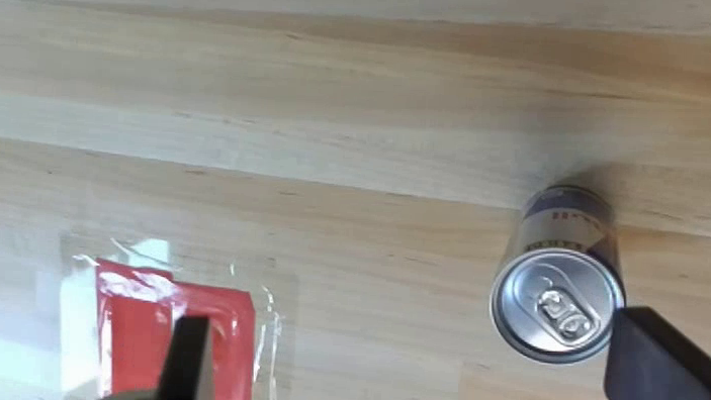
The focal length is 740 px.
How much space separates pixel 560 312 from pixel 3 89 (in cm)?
42.8

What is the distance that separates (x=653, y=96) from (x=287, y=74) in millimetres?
206

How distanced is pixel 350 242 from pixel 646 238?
17.0cm

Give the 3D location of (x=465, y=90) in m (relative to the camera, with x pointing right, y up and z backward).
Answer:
(0.062, 0.062, -0.439)

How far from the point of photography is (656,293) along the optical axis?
0.430 metres

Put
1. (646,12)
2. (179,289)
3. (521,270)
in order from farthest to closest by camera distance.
(179,289)
(646,12)
(521,270)

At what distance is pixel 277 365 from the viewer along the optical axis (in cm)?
50.8

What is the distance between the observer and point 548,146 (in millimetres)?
432

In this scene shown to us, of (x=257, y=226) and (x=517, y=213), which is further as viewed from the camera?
(x=257, y=226)

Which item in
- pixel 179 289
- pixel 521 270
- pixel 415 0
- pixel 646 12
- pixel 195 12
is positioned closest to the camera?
pixel 521 270

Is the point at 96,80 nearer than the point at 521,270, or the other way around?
the point at 521,270

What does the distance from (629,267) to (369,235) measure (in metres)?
0.150

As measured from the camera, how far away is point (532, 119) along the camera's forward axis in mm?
432

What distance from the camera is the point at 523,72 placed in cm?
42.8

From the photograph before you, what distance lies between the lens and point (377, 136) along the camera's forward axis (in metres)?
0.458

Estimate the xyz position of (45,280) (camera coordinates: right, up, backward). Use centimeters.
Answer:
(-24.3, -6.2, -55.2)

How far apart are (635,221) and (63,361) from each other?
0.425m

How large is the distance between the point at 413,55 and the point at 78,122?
0.801ft

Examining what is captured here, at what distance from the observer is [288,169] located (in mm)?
478

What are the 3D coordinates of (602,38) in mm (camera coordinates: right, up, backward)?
(128, 84, -415)

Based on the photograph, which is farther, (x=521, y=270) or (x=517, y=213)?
(x=517, y=213)

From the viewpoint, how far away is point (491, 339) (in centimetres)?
46.2

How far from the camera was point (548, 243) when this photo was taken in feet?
1.022
